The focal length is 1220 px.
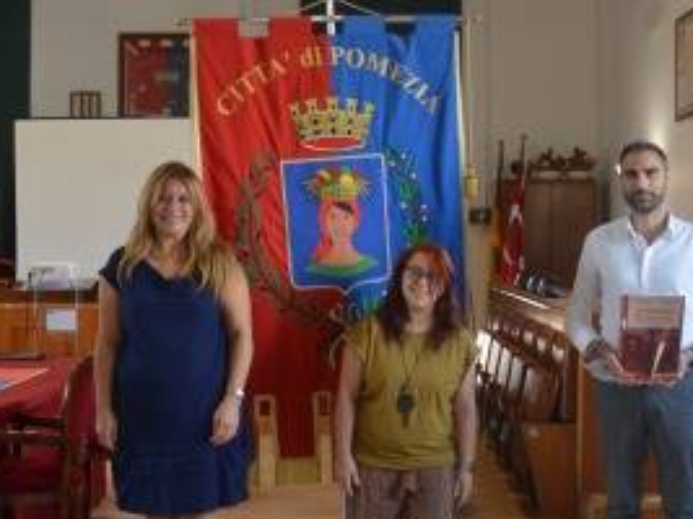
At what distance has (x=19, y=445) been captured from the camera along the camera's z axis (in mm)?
4707

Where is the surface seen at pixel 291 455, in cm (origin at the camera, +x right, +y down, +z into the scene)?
(-18, 64, 398)

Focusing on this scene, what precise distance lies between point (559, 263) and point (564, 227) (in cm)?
30

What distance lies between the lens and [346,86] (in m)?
3.94

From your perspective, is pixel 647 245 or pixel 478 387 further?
pixel 478 387

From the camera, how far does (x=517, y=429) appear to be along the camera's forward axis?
5.19 m

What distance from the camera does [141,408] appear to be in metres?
3.37

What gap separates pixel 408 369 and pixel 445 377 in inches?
4.3

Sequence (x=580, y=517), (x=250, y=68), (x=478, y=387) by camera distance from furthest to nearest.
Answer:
(x=478, y=387) > (x=580, y=517) > (x=250, y=68)

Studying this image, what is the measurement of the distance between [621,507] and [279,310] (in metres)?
1.23

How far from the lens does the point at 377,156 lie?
12.9 ft

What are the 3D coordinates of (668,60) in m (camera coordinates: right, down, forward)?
(2.12, -1.31, 8.02)

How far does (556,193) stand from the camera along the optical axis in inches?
381

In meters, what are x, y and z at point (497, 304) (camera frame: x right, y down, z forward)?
(0.98, 0.30, 7.88)

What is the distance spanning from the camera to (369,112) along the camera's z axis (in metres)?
3.94

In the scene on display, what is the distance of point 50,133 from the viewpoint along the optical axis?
9976 millimetres

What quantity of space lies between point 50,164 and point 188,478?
7.01 m

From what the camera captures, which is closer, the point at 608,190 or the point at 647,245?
the point at 647,245

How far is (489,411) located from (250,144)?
9.68ft

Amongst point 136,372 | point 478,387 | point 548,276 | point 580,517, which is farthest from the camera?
point 548,276

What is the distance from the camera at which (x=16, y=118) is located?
1039cm

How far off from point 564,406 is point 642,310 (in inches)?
53.8

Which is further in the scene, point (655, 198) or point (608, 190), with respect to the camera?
point (608, 190)
